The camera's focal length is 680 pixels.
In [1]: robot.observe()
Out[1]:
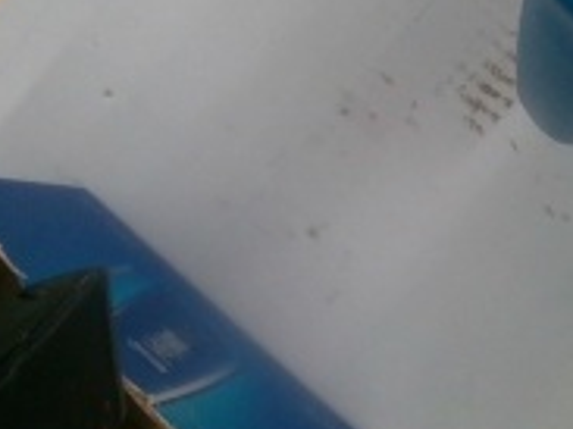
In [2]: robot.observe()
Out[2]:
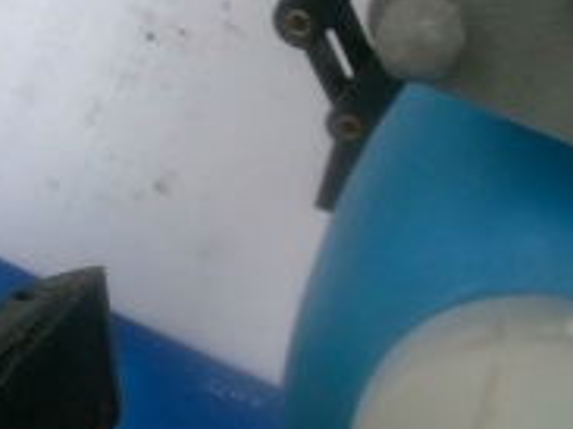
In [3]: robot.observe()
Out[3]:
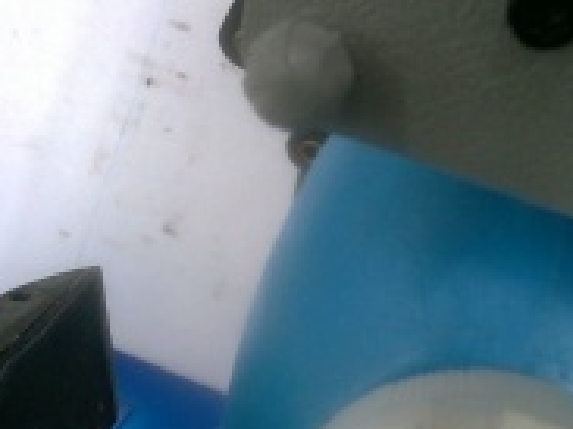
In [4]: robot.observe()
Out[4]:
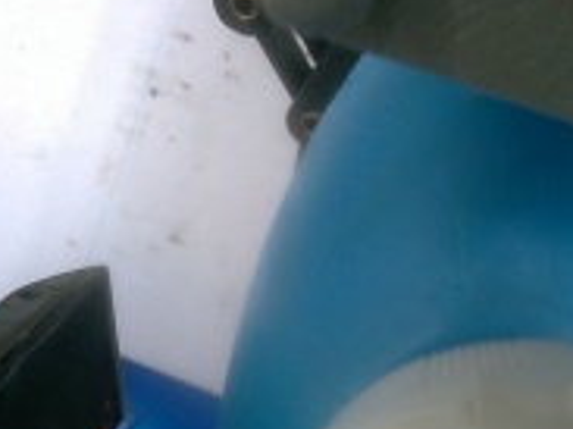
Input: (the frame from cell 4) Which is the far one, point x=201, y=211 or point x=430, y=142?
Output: point x=201, y=211
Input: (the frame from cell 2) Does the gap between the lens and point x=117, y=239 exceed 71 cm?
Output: no
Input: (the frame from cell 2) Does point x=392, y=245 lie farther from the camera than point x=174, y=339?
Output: no
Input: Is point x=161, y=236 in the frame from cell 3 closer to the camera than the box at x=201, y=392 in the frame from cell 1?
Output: no
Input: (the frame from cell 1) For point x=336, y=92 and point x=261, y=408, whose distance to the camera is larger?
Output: point x=336, y=92
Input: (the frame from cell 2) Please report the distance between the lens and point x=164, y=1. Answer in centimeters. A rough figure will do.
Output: approx. 35 cm
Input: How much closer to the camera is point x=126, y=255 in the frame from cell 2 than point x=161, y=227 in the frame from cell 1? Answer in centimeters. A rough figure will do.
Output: 6 cm
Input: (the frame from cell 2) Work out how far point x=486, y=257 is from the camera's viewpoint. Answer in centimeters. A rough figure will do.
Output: approx. 7 cm
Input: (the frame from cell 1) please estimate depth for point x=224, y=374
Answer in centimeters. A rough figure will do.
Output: approx. 35 cm
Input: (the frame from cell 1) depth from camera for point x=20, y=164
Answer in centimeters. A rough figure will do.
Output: approx. 45 cm
